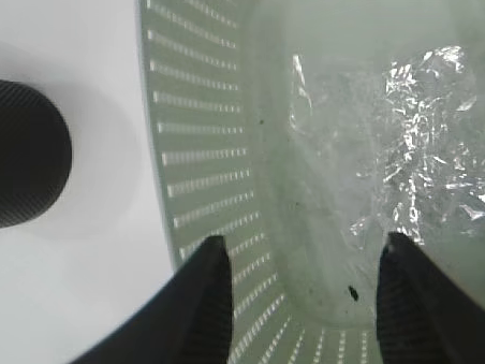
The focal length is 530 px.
Where does the pen holder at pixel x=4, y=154 sit, left or right, with respect to the gripper? left
Q: lateral offset of the crumpled plastic sheet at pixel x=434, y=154 from the end effector's fingertips. (in m) 0.065 to the right
How far ahead, along the approach direction, is the crumpled plastic sheet from the gripper fingers in m? Leave out the unit. 0.123
How far does the camera sit from the pen holder in m? Leave out the unit. 0.231
